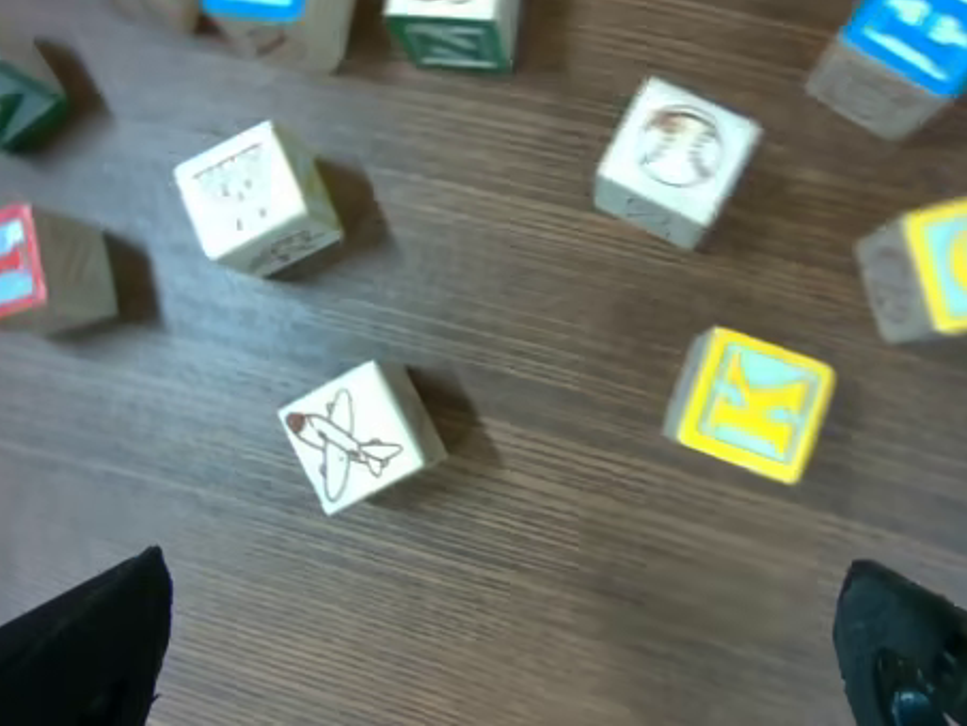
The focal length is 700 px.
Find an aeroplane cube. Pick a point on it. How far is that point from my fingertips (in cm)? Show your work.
Where the fingertips would meet: at (502, 594), depth ~ 9.5 cm
Aeroplane cube: at (361, 438), depth ~ 17.6 cm
Forward = object depth - fingertip depth = 17.6 - 9.5 = 8.1 cm
Right of the fingertips ~ -3.6 cm
Down from the fingertips ~ -1.0 cm
Total distance = sqrt(forward**2 + right**2 + down**2) = sqrt(8.1**2 + (-3.6)**2 + (-1.0)**2) = 8.9 cm
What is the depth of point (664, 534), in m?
0.20
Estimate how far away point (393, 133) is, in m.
0.22
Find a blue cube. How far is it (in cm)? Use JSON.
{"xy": [916, 35], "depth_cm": 16.9}
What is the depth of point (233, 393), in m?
0.21
